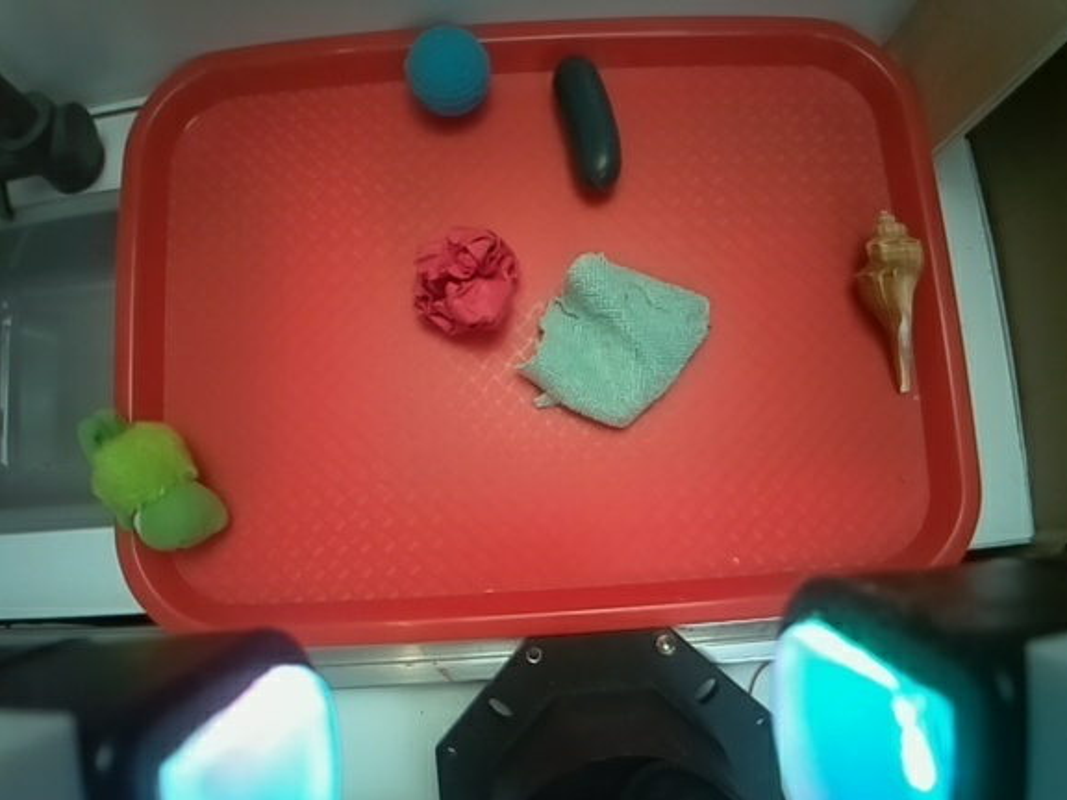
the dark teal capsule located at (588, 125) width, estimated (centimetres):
2.6
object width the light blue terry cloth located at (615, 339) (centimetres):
7.2
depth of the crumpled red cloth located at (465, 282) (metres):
0.290
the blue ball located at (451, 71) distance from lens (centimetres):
29.2
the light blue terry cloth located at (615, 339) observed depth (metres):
0.297
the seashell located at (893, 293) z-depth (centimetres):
29.2
